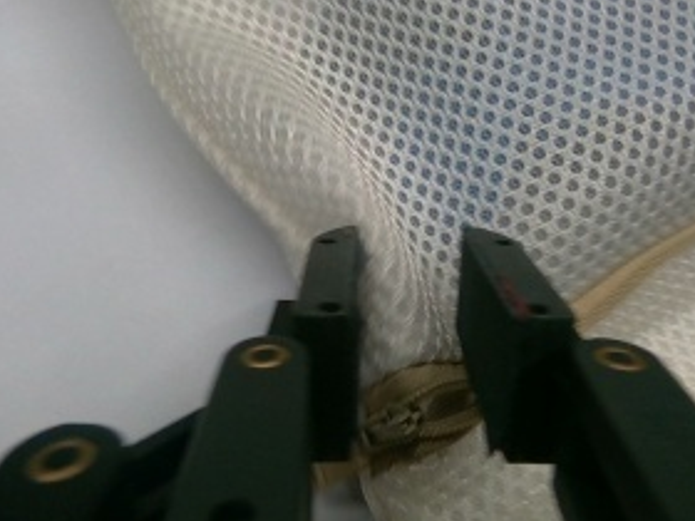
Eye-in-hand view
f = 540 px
Between pixel [616, 43] and pixel [3, 303], what's the distance, in cm? Tell me briefly.
About 16.1 cm apart.
What is the true 3D distance from pixel [244, 187] to pixel [13, 192], in cm? Tell me briefly.
Around 6.7 cm.
Pixel [3, 303]: less than 30 cm from camera? Return a boolean.
True
Between pixel [207, 338] and pixel [38, 393], what's the distance, in cm? Tell me briefly.
It's about 3.6 cm.
pixel [616, 43] further than 30 cm from cam
Return a boolean.
False
How far off is pixel [403, 157] from whoever took this picture, in cm? Tell me briefly.
It's about 12.5 cm away.
What's the depth to pixel [13, 192], in cm? Tell me briefly.
Somewhere near 14.5 cm.
